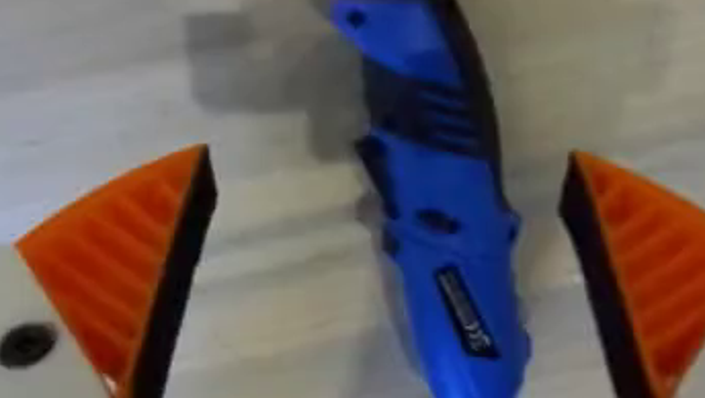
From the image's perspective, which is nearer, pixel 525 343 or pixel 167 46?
pixel 167 46

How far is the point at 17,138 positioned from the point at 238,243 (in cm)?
9.8

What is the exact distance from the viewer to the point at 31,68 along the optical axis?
288 mm

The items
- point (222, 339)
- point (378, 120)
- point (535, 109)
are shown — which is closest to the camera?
point (378, 120)

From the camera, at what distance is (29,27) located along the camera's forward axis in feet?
0.922

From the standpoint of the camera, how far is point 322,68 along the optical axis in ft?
0.980

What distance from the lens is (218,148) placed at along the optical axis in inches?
12.15

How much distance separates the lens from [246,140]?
0.309 metres

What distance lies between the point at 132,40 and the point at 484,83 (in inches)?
5.34

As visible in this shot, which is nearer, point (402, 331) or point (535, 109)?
point (535, 109)

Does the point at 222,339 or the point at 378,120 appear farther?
the point at 222,339

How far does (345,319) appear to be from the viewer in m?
0.352

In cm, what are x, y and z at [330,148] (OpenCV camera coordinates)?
(-0.9, -2.1, 31.4)

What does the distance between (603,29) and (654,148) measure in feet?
0.205

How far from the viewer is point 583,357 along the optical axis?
377 mm

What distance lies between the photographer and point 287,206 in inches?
12.74

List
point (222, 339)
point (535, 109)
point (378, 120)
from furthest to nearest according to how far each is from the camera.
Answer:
point (222, 339)
point (535, 109)
point (378, 120)

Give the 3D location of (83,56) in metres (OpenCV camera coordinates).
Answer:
(-0.103, -0.055, 0.288)

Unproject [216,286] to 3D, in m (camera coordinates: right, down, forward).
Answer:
(-0.060, 0.038, 0.337)

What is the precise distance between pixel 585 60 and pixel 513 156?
2.00 inches

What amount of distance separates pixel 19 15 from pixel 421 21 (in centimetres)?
14.9

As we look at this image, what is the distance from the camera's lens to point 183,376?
0.357m

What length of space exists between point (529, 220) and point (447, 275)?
0.063 metres
